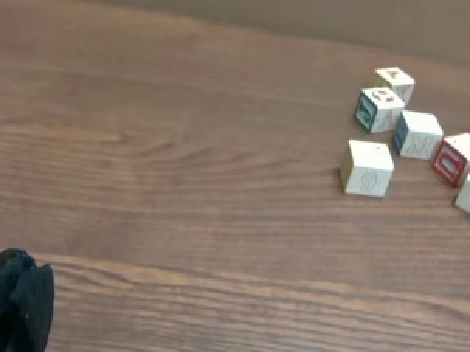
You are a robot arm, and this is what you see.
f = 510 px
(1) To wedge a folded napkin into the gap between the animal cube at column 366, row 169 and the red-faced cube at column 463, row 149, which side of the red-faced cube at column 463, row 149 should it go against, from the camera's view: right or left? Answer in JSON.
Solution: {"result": "left"}
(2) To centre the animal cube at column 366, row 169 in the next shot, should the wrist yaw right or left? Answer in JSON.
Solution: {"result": "right"}
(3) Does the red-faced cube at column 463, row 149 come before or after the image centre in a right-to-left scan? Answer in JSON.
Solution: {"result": "before"}
